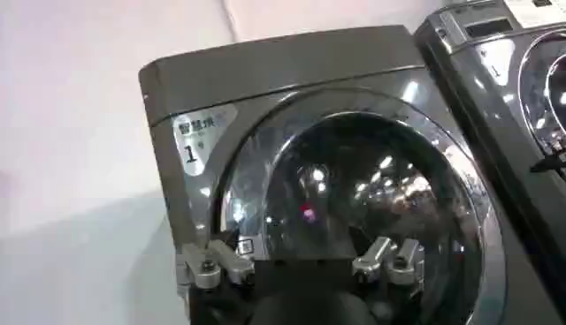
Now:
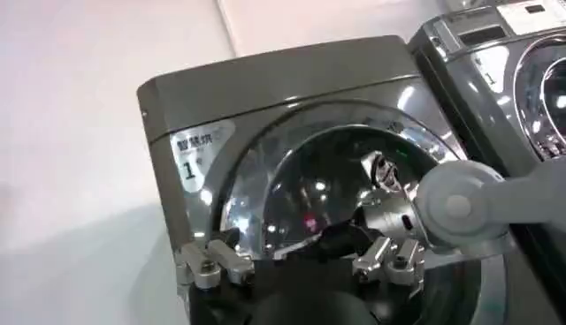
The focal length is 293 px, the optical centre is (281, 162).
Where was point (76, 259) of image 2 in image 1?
[74, 245]
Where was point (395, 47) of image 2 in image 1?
[400, 37]
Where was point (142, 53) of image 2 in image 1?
[144, 41]
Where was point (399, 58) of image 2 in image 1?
[403, 49]
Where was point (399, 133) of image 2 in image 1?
[402, 122]
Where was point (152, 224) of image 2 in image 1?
[151, 213]
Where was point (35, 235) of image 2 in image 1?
[34, 220]
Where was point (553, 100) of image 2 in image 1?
[557, 96]
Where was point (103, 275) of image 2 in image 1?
[101, 261]
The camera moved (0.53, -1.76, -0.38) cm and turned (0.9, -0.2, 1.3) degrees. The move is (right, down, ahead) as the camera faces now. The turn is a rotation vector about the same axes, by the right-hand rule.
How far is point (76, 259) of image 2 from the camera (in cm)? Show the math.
Same point in image 1: (74, 245)
Lens distortion: small
Corrected for the turn = (74, 245) rotated by (-0.9, 0.2, -1.3) degrees = (77, 254)
Parallax in y = 254 − 259 = -5 px, too small to triangulate
Depth ≈ 109.8 cm
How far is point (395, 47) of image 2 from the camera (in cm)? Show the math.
Same point in image 1: (400, 37)
Lens distortion: small
Corrected for the turn = (400, 37) rotated by (-0.9, 0.2, -1.3) degrees = (398, 40)
Parallax in y = 40 − 47 = -7 px, too small to triangulate
Depth ≈ 76.1 cm
